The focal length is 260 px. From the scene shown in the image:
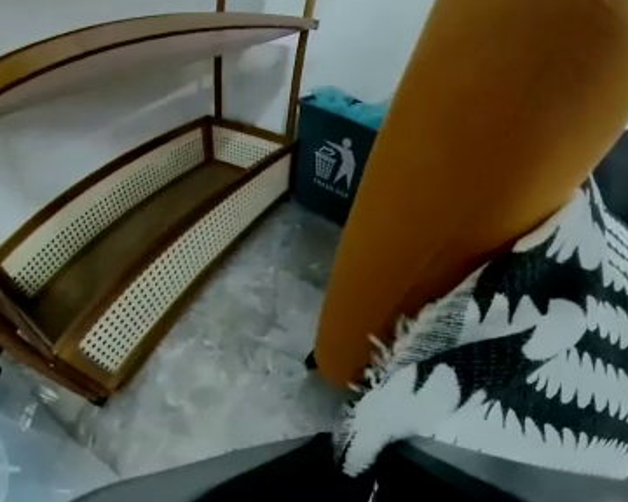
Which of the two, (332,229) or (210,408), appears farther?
(332,229)

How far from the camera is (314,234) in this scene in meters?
0.71

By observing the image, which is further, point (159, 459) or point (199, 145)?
point (199, 145)

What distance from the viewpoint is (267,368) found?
46.1 centimetres

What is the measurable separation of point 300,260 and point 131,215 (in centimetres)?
44.3

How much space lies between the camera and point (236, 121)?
0.71 metres

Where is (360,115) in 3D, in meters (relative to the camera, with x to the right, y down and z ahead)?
(0.098, -0.317, 0.595)

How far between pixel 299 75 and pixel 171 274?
19.25 inches

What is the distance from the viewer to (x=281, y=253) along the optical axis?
649 mm

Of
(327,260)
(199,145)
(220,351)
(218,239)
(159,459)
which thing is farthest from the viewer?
(199,145)

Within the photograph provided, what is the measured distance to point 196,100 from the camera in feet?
2.19

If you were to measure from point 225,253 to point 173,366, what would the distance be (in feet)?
0.88

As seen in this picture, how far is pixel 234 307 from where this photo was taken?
53.9 cm

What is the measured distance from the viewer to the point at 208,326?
50.4cm

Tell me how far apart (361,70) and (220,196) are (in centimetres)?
48.0

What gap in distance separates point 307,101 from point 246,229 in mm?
331

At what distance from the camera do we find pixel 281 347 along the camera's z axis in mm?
491

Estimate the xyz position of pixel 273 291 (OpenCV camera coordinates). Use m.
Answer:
(-0.090, 0.088, 0.575)

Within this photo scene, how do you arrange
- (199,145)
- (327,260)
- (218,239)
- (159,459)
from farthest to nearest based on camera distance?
(199,145) → (327,260) → (218,239) → (159,459)

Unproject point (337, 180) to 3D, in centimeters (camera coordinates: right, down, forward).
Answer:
(5.6, -17.9, 67.0)

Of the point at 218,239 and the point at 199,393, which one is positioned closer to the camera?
the point at 199,393

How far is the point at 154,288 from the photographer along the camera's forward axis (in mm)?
422

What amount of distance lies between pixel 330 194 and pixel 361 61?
35.5cm
